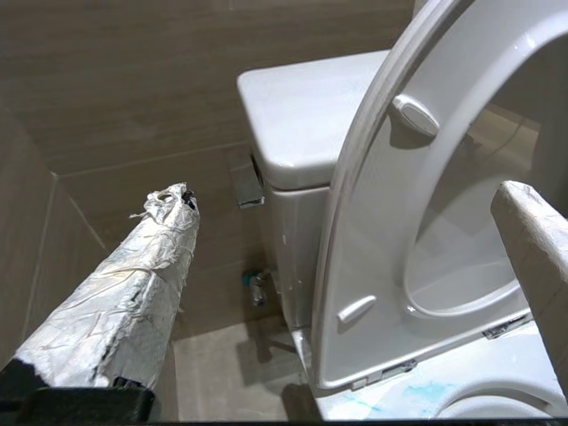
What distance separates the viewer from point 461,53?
25.0 centimetres

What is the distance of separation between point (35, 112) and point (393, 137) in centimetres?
46.9

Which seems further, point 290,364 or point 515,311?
point 290,364

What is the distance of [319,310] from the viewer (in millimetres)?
390

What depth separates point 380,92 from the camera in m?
0.26

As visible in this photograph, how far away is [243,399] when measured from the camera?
91.8 centimetres

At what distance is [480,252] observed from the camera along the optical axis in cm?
43.5

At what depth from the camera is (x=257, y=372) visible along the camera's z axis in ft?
3.16

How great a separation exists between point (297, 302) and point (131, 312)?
371mm

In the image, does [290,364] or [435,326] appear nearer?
[435,326]

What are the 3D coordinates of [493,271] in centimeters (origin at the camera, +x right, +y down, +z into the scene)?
(26.2, 7.3, 45.2)

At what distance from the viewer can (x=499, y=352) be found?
0.48 m

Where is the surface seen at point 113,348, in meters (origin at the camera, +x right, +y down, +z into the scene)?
(-0.033, 0.026, 0.076)

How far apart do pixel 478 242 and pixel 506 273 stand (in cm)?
7.2

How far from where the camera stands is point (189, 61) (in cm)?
51.3

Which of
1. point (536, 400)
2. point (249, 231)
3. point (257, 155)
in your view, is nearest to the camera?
point (257, 155)

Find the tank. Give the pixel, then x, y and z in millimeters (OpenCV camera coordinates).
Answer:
[299, 112], at (16, -96, 369)

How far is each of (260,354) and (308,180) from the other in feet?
2.56
